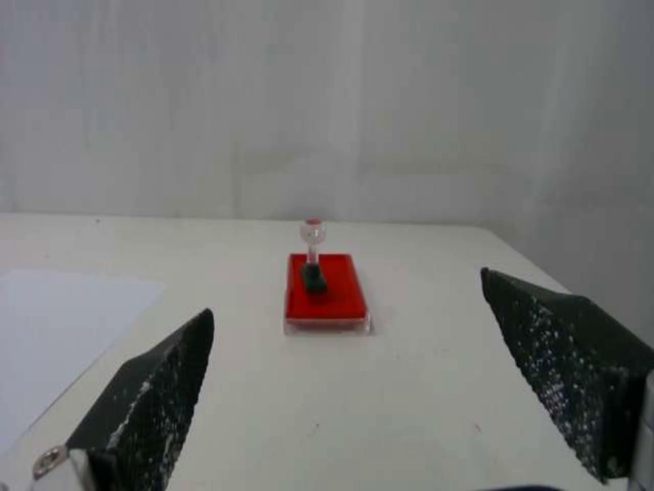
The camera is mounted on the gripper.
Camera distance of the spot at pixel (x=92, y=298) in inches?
Somewhere near 15.1 inches.
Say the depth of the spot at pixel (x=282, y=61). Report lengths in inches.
Around 21.6 inches.
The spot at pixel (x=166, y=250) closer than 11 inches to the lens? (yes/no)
no
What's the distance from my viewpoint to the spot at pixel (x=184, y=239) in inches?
It's roughly 21.3 inches from the lens.
